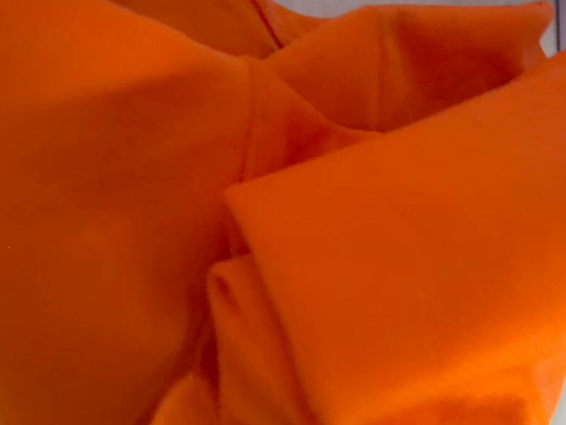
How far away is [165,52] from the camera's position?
95 mm

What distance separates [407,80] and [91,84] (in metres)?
0.096

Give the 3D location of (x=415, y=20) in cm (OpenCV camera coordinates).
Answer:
(4.2, -5.6, 14.1)

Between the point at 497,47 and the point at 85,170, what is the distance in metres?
0.135

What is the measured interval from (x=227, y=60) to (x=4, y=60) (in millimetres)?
41

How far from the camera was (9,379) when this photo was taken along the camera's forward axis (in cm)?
9.2

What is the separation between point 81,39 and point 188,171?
30 mm

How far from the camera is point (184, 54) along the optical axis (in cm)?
9.7

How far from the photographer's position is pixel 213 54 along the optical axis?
0.332 feet

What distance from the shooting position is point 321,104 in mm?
125

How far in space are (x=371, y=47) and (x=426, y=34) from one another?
0.87 inches

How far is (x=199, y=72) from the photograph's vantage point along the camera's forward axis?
0.326 ft

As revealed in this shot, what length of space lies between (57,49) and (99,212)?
0.029 metres

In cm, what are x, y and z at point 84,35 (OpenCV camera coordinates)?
(-3.6, -3.0, 8.8)

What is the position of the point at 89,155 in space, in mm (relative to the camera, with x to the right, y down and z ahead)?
(-37, -10, 91)

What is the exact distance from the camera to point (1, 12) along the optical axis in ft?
0.275

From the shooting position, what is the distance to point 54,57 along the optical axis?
0.284 feet

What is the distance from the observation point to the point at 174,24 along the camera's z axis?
10.8 cm
